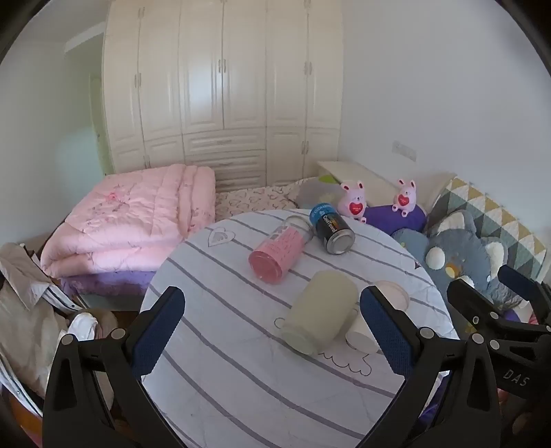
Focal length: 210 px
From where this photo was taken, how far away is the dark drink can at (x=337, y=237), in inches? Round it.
16 in
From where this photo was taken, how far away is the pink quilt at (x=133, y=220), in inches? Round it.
32 in
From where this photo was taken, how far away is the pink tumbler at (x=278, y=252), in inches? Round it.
13 in
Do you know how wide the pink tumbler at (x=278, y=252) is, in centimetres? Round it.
6 cm
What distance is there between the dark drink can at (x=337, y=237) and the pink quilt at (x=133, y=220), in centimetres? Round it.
86 cm
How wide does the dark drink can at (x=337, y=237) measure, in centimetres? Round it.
6 cm
